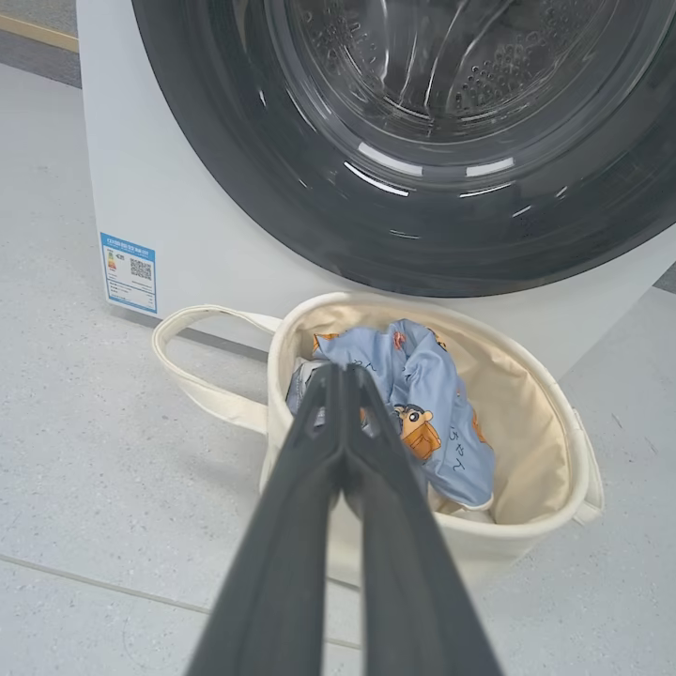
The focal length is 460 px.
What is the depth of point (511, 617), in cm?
55.9
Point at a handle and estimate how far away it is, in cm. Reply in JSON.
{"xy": [222, 402], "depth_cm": 41.1}
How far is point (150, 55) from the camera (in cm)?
37.8
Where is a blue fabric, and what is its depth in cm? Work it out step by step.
Location: (407, 360)
Endpoints: (356, 327), (492, 475)
Span in the image = √((492 − 356)² + (475 − 327)²) = 201 px
Real span ≈ 20.6 cm
Distance from the camera = focal length × real span / span in the image = 460 × 20.6 / 201 = 47.1 cm
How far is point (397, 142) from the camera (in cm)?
44.4
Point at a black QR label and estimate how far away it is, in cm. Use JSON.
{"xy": [139, 268], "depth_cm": 59.2}
